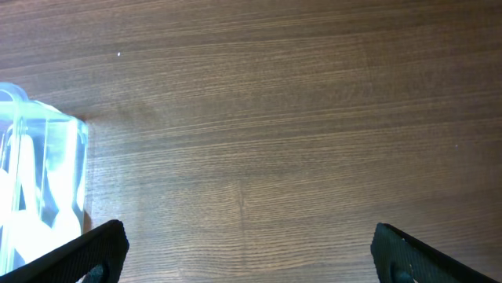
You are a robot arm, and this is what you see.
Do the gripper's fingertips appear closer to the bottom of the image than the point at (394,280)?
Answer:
No.
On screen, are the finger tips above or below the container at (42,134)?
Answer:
Below.
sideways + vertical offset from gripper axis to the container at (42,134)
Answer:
10.0 inches to the left, 2.0 inches down.
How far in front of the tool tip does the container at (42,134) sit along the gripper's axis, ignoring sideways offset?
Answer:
~8.3 inches.
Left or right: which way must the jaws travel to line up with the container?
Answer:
Left.
